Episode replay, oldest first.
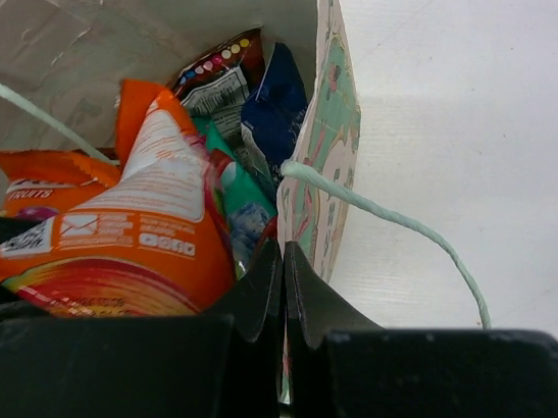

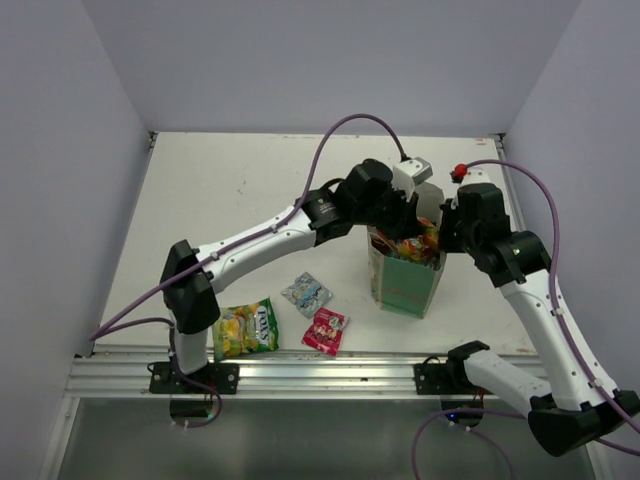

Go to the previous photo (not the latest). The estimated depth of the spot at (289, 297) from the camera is 0.094 metres.
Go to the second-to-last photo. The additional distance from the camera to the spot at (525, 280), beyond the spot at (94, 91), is 0.132 metres.
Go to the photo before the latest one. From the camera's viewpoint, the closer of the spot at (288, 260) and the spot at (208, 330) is the spot at (208, 330).
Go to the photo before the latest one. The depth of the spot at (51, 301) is 0.100 metres.
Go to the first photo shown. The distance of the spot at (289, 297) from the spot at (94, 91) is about 0.202 metres.
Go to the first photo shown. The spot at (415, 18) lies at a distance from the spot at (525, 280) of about 0.264 metres.
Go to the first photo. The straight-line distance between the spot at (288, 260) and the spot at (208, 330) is 0.089 metres.
